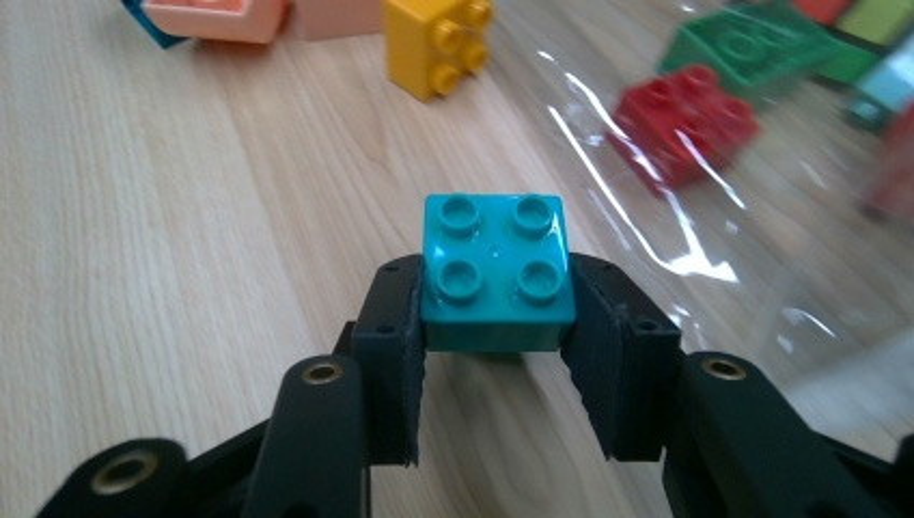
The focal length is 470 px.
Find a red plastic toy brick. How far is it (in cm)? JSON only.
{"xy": [680, 134], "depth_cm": 13.9}
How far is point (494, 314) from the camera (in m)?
0.09
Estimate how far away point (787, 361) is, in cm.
12.7
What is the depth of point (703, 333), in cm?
13.0
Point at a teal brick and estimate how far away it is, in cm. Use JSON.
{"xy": [496, 307], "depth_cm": 8.6}
